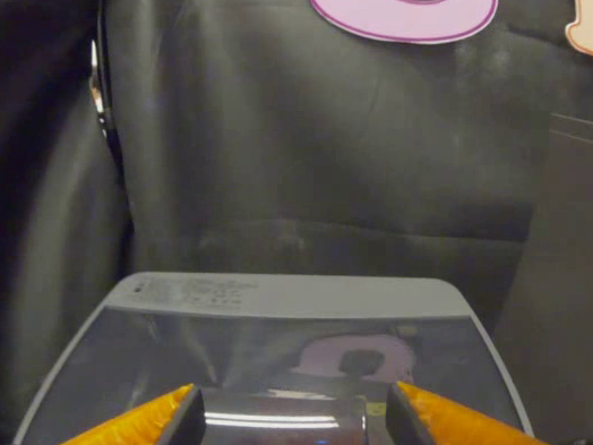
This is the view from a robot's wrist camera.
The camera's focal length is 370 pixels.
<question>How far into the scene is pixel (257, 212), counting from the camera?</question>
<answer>About 53.7cm.</answer>
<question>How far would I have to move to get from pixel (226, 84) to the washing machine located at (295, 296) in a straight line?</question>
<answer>roughly 33.4cm</answer>
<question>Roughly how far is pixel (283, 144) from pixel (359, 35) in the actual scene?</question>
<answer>About 20.2cm.</answer>
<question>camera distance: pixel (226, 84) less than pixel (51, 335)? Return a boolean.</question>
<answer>False</answer>
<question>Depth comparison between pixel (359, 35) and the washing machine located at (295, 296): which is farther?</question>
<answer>Pixel (359, 35) is further.</answer>
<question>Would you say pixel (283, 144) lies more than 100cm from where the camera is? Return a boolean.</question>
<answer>False</answer>
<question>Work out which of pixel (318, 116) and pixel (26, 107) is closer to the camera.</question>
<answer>Pixel (26, 107) is nearer.</answer>
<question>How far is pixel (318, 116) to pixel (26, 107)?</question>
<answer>About 36.6cm apart.</answer>
